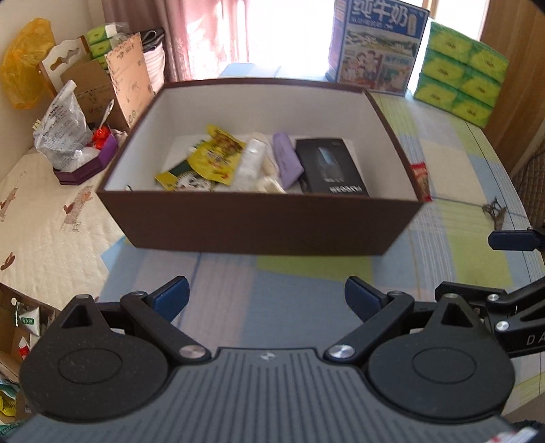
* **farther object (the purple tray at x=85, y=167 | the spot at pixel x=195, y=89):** purple tray at x=85, y=167
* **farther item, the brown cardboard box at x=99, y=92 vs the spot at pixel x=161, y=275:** brown cardboard box at x=99, y=92
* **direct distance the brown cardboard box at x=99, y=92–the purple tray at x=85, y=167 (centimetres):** 34.8
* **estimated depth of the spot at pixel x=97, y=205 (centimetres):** 69.4
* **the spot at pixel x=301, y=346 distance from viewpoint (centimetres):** 24.4
